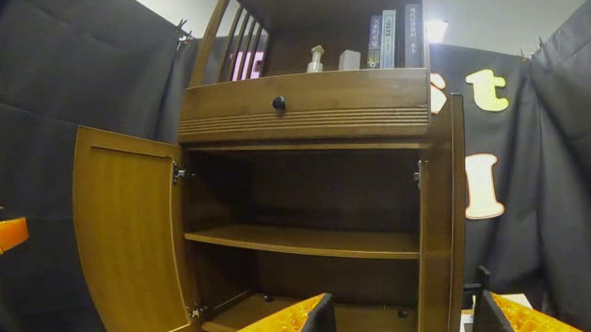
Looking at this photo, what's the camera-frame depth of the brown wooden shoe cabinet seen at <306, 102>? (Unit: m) Approximately 0.587 m.
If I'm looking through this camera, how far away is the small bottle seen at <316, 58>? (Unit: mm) The depth is 867 mm.
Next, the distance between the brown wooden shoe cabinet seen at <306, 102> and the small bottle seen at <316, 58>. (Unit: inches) 14.2 in or so.
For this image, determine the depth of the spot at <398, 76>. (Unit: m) The camera is 0.528 m from the spot at <398, 76>.
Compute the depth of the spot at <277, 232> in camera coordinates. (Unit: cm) Around 73.1 cm.
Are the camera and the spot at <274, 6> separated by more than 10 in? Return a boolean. True
